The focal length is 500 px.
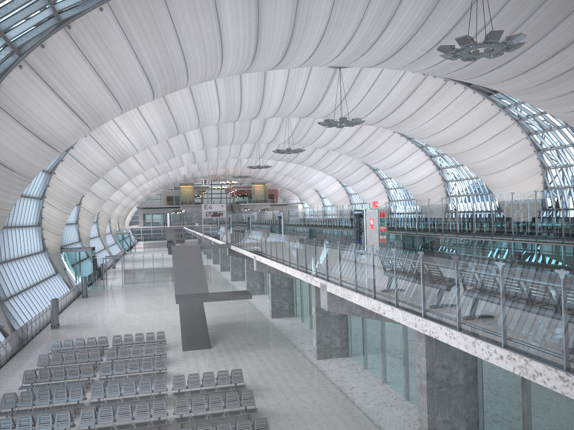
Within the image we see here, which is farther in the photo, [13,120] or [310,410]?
[13,120]

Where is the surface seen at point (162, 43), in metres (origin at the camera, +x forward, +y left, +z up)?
(24.67, 6.19, 8.50)

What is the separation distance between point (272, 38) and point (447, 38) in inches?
435

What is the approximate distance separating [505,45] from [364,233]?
37.7ft

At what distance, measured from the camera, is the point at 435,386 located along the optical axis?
1347 centimetres

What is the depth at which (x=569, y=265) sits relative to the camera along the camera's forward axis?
36.2 feet

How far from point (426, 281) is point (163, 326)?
1013 inches

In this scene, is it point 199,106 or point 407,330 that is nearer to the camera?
point 407,330

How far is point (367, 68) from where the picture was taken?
142ft

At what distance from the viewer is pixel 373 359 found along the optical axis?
20764mm

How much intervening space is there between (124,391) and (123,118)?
27.5m

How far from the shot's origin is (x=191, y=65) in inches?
1077

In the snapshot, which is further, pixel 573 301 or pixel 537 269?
pixel 537 269

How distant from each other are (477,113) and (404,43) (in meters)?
21.1

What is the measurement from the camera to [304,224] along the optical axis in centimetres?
3710

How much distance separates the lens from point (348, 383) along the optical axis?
19870mm

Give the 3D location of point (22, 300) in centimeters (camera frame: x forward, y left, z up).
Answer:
(3235, 1720, -556)

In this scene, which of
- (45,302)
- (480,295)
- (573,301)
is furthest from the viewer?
(45,302)

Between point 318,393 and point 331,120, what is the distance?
26.5 metres

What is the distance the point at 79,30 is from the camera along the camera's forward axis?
72.0ft

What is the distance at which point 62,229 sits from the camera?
44925 mm

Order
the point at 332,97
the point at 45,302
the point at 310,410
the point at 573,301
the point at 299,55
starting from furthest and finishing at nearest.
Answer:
the point at 332,97 → the point at 45,302 → the point at 299,55 → the point at 310,410 → the point at 573,301

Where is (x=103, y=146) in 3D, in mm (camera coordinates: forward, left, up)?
(41907, 15429, 5789)
